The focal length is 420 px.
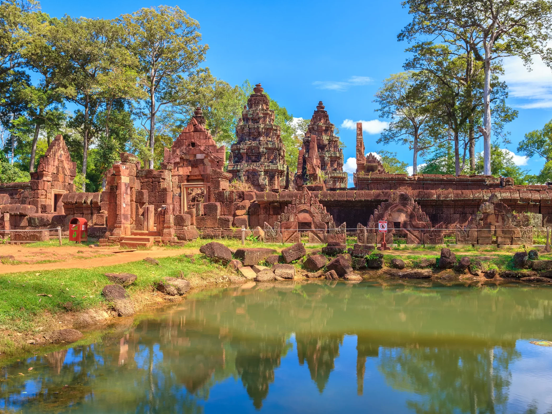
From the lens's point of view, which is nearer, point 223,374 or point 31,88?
point 223,374

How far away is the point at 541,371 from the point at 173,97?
1186 inches

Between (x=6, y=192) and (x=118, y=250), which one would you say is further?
(x=6, y=192)

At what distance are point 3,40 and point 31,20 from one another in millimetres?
2452

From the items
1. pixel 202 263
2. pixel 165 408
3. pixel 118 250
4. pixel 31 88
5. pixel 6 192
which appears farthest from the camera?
pixel 31 88

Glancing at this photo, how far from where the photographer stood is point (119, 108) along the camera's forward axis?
1242 inches

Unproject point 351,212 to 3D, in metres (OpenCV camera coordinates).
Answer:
(2.96, 0.21, 16.62)

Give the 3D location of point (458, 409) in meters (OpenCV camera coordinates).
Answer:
(1.84, 2.05, 4.31)

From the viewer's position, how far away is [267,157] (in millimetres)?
33005

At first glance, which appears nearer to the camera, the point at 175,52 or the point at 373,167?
the point at 373,167

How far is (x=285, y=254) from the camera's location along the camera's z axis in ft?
38.9

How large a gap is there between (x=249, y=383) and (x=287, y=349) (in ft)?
4.39

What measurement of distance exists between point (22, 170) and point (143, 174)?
73.0ft

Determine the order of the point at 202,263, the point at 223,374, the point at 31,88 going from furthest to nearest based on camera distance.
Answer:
1. the point at 31,88
2. the point at 202,263
3. the point at 223,374

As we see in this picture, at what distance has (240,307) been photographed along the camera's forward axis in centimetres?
840

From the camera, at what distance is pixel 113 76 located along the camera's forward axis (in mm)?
26841

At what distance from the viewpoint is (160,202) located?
15.4 m

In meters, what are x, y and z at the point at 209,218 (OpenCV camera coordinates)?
(-2.52, 0.45, 15.81)

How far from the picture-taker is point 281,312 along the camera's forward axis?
8064 millimetres

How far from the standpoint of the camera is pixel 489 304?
870 cm

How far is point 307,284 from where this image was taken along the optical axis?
34.9 ft

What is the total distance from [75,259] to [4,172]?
785 inches

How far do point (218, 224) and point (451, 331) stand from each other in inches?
398
